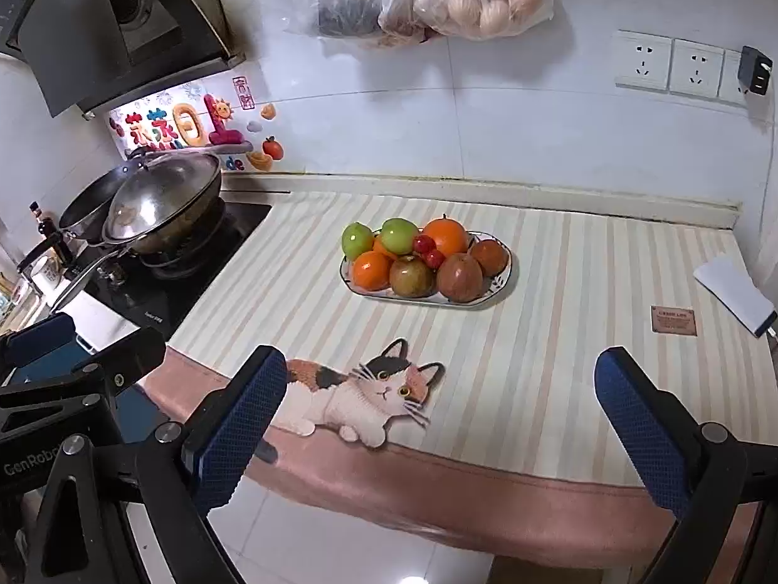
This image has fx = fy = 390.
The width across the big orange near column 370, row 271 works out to 58 mm.
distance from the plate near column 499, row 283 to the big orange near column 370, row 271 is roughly 190 mm
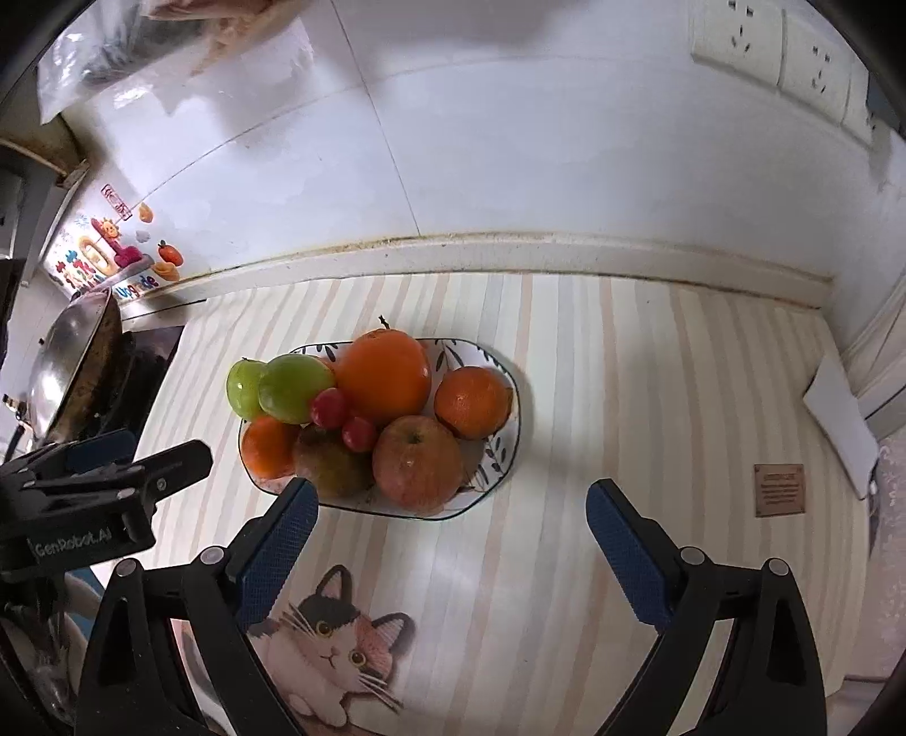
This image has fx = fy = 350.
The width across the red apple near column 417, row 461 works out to 65 mm.
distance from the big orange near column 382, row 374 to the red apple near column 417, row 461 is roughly 68 mm
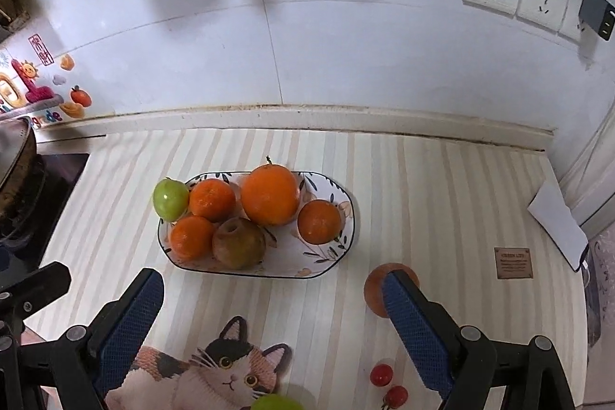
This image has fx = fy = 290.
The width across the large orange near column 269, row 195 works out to 72 mm.
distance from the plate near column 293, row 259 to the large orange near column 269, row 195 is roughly 90 mm
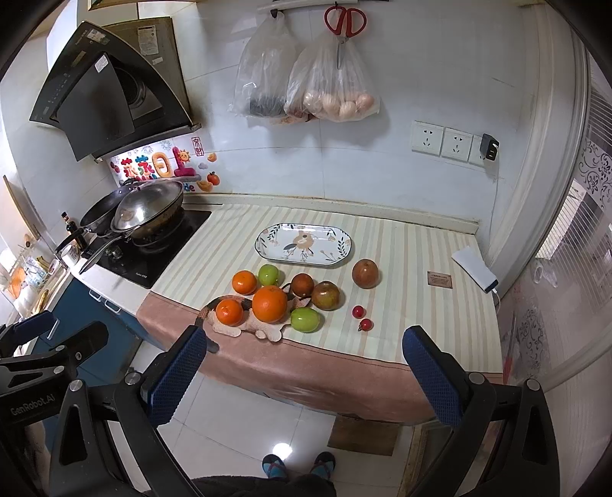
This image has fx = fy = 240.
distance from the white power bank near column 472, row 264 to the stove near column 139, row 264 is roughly 1097 mm
